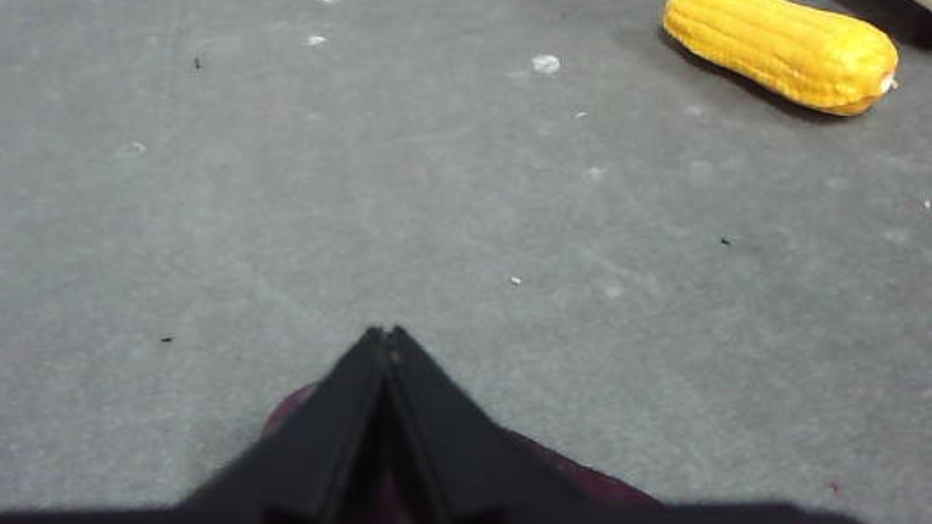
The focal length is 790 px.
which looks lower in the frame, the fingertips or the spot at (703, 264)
the fingertips
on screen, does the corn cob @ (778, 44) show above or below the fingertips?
above
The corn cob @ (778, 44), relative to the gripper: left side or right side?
right
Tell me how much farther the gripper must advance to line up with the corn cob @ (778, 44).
277 mm
